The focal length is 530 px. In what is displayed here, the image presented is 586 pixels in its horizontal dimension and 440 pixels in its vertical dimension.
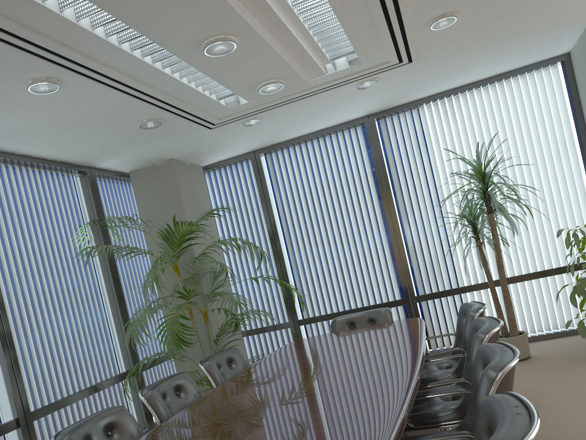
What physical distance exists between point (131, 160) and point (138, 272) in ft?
4.49

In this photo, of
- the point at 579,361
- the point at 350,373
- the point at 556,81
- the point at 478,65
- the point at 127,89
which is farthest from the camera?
the point at 556,81

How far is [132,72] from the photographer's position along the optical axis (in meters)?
3.88

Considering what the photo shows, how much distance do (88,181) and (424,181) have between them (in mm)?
3852

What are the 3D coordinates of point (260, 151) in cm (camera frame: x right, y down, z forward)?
(-41, -87, 699)

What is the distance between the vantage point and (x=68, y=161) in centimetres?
558

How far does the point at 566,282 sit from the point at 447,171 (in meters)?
1.87

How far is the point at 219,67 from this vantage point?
12.0ft

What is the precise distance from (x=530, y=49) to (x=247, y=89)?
10.3 feet

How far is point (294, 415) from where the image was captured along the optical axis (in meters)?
2.51

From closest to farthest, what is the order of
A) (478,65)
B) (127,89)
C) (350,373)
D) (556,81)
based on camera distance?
(350,373)
(127,89)
(478,65)
(556,81)

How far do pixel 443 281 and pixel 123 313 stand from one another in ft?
12.3

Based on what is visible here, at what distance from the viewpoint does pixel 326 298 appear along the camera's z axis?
6.81 metres

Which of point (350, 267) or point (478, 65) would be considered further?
point (350, 267)

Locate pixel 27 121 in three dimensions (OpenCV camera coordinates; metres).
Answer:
(-2.08, -0.76, 4.28)

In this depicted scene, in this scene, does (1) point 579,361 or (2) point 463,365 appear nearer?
(2) point 463,365

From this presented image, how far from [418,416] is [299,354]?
4.61ft

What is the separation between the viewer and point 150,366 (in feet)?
19.7

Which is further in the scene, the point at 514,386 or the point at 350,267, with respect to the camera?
the point at 350,267

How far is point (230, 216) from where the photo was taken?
7263 millimetres

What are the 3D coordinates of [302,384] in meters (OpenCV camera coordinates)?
(0.06, 0.99, 3.16)

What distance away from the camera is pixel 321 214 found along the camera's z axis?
6830mm

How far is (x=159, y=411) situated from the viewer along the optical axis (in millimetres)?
3543
